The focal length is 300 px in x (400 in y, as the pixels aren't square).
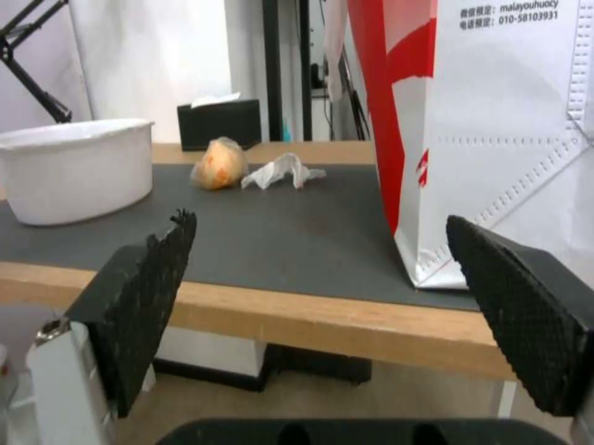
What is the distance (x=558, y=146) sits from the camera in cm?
20.5

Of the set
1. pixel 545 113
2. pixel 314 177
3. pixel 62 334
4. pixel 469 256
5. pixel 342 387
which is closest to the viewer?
pixel 62 334

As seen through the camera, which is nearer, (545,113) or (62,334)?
(62,334)

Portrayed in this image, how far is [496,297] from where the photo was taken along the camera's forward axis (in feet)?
0.31

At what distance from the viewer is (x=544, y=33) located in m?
0.20

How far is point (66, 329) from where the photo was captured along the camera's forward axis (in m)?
0.07

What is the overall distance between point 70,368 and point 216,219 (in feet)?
1.18

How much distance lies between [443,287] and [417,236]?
37 millimetres

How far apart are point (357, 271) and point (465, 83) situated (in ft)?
0.49

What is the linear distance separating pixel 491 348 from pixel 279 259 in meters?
0.19

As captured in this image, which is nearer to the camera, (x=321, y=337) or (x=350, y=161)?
(x=321, y=337)

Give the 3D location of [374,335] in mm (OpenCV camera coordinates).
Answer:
(57, 65, 227)

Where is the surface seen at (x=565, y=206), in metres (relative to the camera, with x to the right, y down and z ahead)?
(0.188, -0.007, 0.210)

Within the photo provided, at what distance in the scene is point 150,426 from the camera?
1.09 metres

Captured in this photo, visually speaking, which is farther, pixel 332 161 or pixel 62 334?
pixel 332 161

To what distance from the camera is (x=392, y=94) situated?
10.25 inches

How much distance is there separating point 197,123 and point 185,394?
0.81m

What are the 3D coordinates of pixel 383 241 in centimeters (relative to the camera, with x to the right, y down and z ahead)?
(9.5, 1.7, 33.3)

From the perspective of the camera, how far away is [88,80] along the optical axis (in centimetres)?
102.1

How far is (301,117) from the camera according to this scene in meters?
1.55

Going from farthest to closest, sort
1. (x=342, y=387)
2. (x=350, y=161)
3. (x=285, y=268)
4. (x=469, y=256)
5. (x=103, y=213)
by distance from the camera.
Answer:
(x=342, y=387)
(x=350, y=161)
(x=103, y=213)
(x=285, y=268)
(x=469, y=256)

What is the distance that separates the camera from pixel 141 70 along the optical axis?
964 mm

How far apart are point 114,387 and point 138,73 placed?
1085 millimetres
